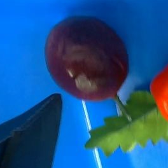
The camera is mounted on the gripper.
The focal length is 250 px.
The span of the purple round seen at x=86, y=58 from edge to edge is 2.2in.
